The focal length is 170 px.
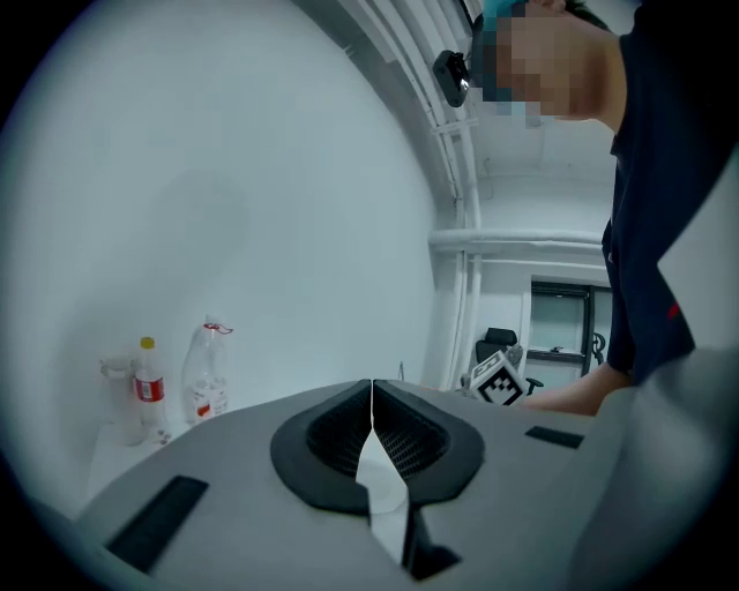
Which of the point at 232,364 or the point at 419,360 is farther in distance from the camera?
the point at 419,360

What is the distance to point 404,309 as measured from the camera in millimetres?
1361

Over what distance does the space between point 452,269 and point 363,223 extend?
1.595 meters

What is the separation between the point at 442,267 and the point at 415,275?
81.9 centimetres

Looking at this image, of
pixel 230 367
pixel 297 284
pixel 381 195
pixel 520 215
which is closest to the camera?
pixel 230 367

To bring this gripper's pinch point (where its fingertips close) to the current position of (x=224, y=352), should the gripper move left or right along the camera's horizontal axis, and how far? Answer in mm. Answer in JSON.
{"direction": "left", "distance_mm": 403}

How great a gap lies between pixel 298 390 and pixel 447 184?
9.211 ft

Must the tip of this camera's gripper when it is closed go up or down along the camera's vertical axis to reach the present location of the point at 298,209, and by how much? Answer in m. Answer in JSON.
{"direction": "up", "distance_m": 0.354}

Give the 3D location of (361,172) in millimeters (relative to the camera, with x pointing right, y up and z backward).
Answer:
(-47, 654, -823)

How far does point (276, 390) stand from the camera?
0.517m

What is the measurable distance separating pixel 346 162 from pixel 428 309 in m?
1.617

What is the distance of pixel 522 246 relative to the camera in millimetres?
1352

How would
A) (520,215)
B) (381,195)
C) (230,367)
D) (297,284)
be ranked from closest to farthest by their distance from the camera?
(230,367), (297,284), (381,195), (520,215)

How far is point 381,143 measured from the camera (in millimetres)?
952

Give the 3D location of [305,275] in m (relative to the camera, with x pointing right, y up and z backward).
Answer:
(-0.239, 0.069, -0.611)

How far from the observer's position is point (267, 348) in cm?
49.3

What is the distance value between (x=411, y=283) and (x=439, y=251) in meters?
0.784

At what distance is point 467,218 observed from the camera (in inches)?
72.53

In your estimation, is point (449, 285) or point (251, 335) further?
point (449, 285)

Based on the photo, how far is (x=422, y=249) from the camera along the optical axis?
5.313ft

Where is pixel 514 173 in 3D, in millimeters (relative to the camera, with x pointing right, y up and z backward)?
(1861, 1567, -1600)

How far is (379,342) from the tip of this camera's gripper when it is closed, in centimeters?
99.8

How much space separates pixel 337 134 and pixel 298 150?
29.3 centimetres

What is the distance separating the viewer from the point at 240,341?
42.0 cm

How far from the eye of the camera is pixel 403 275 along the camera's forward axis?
4.273 ft

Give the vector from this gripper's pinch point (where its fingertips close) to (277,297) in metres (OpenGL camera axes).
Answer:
(-0.308, 0.044, -0.413)
